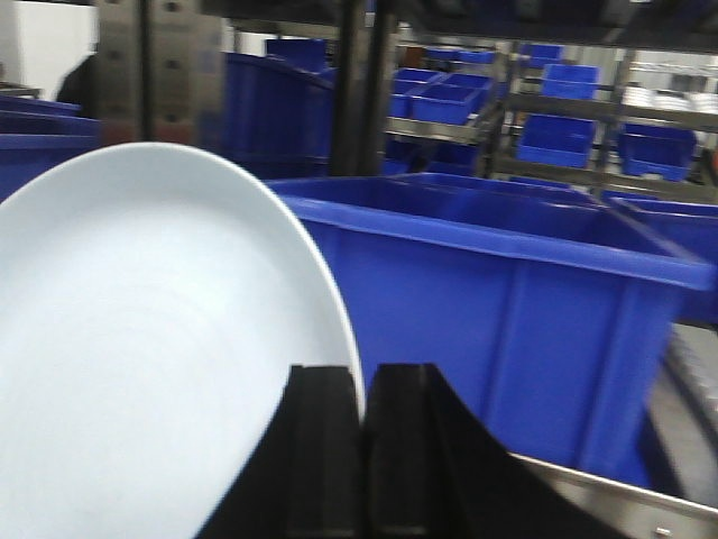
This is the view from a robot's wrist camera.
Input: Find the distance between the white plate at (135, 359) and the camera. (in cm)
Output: Roughly 15.3 cm
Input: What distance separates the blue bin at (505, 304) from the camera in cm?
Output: Roughly 37.4 cm
